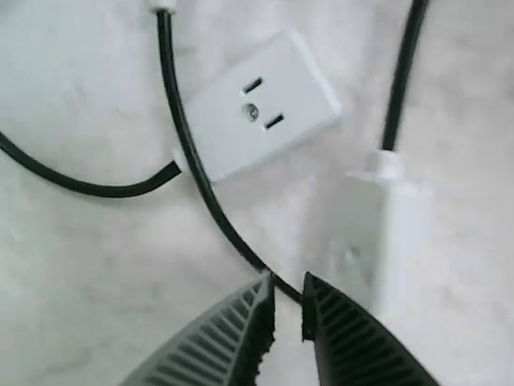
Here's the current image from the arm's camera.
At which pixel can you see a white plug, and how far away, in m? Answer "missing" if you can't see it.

column 384, row 234, 0.132 m

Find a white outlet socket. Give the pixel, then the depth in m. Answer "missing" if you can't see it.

column 261, row 111, 0.114 m

